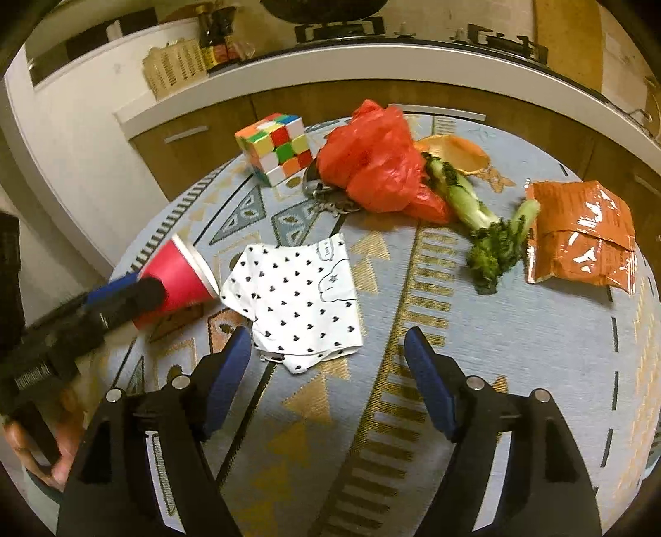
Input: Please report the distance between the lens and the green vegetable stalk at [475, 211]. Roughly is fine. Say it as you would aloud.
Output: Fifteen centimetres
Input: depth from camera for the desk at [517, 350]
Roughly is fine. Say it as you would aloud.
Output: Eleven centimetres
Input: what depth is pixel [413, 407] at
Roughly is fine. Say it as you would aloud.
Output: Eleven centimetres
Input: Which sits further from the lens, pixel [365, 378] or the puzzle cube at [275, 146]?
Output: The puzzle cube at [275, 146]
Input: Checking: how far is pixel [289, 163] from my camera right now? Roughly is fine. Say it as you would aloud.
Output: Twenty-four centimetres
Input: Tell me how much more distant pixel [249, 160] is than the crumpled red plastic bag at [372, 165]. Roughly is fine. Say it as you would aloud.
Output: Ten centimetres
Input: How far apart, point to point, are the green vegetable stalk at [475, 211] and the crumpled red plastic bag at [372, 165]? Roughly is fine. Say it as you would aloud.
Output: Eight centimetres
